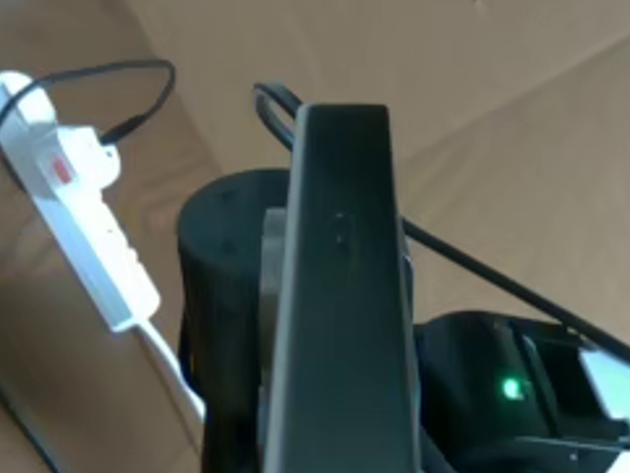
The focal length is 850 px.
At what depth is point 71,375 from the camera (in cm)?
57.3

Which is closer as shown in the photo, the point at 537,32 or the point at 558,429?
the point at 558,429

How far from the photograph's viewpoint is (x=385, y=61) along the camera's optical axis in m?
1.004

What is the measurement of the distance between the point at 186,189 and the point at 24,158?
0.316 meters

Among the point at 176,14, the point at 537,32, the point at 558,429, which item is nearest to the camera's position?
the point at 558,429

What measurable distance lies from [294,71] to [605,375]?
2.518 ft

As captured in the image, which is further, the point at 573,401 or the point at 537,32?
the point at 537,32

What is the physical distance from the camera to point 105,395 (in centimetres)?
59.6

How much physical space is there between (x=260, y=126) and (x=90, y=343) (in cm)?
49.5

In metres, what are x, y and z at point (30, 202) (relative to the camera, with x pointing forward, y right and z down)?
(0.634, -0.208, -0.024)

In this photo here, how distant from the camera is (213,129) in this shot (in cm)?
106.3

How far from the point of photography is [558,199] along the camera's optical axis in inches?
38.55

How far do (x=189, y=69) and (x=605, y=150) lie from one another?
0.504m

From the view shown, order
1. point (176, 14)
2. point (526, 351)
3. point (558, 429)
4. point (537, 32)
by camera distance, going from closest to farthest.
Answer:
1. point (558, 429)
2. point (526, 351)
3. point (537, 32)
4. point (176, 14)

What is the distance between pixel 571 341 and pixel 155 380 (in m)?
0.418

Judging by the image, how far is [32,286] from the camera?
584 mm

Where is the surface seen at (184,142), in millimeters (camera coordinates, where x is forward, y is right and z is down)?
(999, -149, -107)

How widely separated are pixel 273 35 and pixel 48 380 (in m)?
0.599

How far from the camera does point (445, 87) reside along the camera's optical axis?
0.992 meters

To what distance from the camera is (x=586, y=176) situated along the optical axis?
0.970 meters

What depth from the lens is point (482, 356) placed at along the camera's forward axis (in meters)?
0.305

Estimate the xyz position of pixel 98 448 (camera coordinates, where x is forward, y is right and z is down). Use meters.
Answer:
(0.557, -0.142, 0.139)

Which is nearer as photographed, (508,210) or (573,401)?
(573,401)
